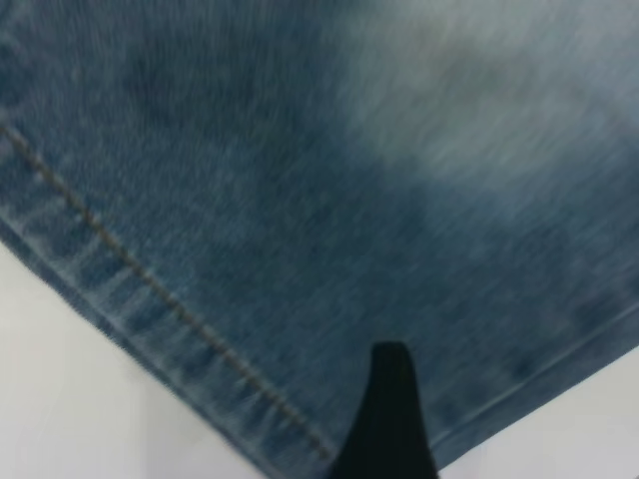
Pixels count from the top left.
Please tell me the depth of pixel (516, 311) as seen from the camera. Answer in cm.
Around 16cm.
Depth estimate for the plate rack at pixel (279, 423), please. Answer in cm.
I can't spot any plate rack.
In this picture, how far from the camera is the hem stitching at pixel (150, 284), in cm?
Around 16cm.
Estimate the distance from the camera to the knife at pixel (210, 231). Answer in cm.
This image doesn't seem to have a knife in it.
